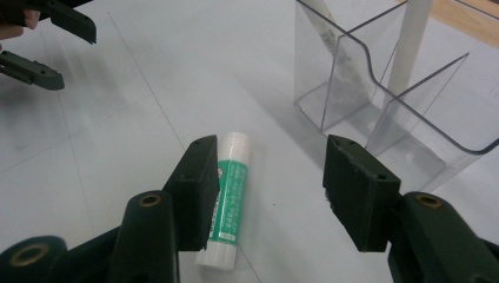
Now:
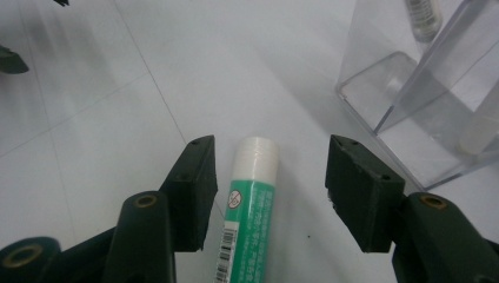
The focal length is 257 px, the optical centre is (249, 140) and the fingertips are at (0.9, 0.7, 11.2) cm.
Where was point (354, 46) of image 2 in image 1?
[301, 70]
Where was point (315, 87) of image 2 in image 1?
[279, 102]
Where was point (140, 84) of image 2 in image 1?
[145, 102]
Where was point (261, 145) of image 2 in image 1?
[237, 136]
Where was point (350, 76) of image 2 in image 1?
[303, 93]
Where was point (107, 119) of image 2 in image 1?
[118, 129]
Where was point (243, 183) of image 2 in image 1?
[224, 163]
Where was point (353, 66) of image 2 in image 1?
[304, 86]
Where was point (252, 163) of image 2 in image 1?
[229, 149]
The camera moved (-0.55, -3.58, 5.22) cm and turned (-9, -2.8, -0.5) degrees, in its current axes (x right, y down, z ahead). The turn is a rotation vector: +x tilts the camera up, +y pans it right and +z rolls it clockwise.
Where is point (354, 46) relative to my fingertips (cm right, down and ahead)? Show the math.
Match in image 1: (301, 70)
Lens distortion: small
Corrected for the turn = (301, 70) rotated by (9, 2.8, 0.5) degrees = (319, 24)
Disparity in x = 319 − 354 = -35 px
Pixels from centre = 319 − 249 = 70 px
Depth = (focal length × move right − pixels from centre × move ahead) / disparity = (257 × (-0.55) − 70 × 5.22) / (-35) = (-141.35 − 365.4) / (-35) = -506.75 / (-35) = 14.5 cm
Right of the camera = (x − centre x) × depth / focal length = (354 − 249) × 14.5 / 257 = 5.9 cm
Down from the camera = (y − centre y) × depth / focal length = (46 − 140) × 14.5 / 257 = -5.3 cm
From the fingertips = (right, down, depth) − fingertips = (5.9, -5.3, 14.5) − (0.9, 0.7, 11.2) = (5.0, -6.0, 3.3) cm
Would the fingertips close on that exact spot? no
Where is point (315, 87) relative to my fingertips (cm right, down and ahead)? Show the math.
Match in image 1: (279, 102)
Lens distortion: small
Corrected for the turn = (279, 102) rotated by (9, 2.8, 0.5) degrees = (294, 59)
Disparity in y = 59 − 87 = -28 px
Pixels from centre = 59 − 140 = -81 px
Depth = (focal length × move down − pixels from centre × move ahead) / disparity = (257 × (-3.58) − (-81) × 5.22) / (-28) = (-920.06 − (-422.82)) / (-28) = -497.24 / (-28) = 17.8 cm
Right of the camera = (x − centre x) × depth / focal length = (315 − 249) × 17.8 / 257 = 4.6 cm
Down from the camera = (y − centre y) × depth / focal length = (87 − 140) × 17.8 / 257 = -3.7 cm
From the fingertips = (right, down, depth) − fingertips = (4.6, -3.7, 17.8) − (0.9, 0.7, 11.2) = (3.7, -4.4, 6.6) cm
Would the fingertips close on that exact spot? no
